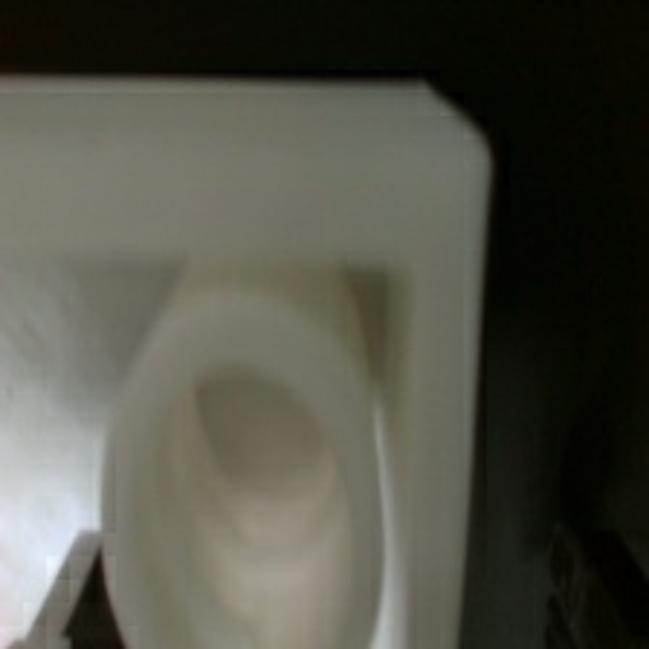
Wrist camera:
The z-distance from the camera to point (398,50) is eight centimetres.
The distance between the lens and point (276,569) is nine centimetres.
From where the picture was taken, point (82,39) is about eight centimetres away.
